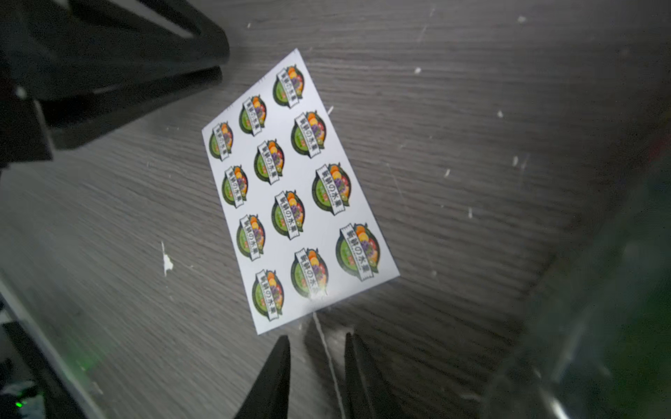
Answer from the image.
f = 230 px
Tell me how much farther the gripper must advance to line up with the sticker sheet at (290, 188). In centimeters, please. around 4.5 cm
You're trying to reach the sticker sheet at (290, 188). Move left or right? left
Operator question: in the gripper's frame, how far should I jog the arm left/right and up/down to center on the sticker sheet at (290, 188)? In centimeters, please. 1.7 cm left, 4.6 cm up
